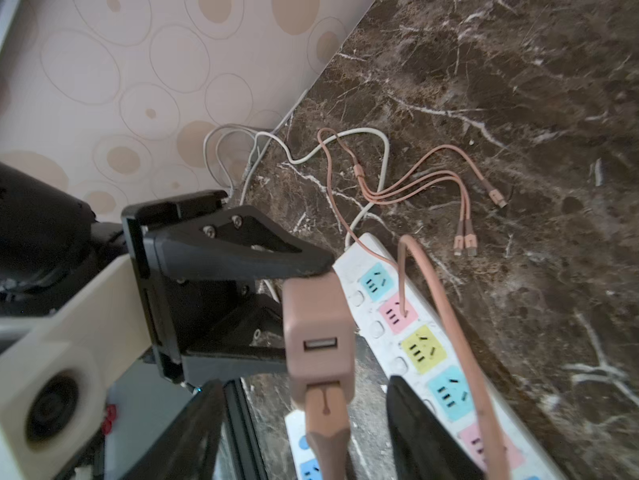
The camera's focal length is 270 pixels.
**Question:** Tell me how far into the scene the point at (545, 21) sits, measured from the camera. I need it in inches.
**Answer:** 13.2in

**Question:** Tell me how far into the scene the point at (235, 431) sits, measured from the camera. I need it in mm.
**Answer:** 428mm

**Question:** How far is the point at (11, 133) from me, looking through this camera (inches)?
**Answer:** 17.0in

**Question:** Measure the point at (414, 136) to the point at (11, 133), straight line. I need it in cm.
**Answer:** 67.4cm

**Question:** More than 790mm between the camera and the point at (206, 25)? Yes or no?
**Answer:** No

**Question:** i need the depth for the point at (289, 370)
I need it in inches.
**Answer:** 3.9in

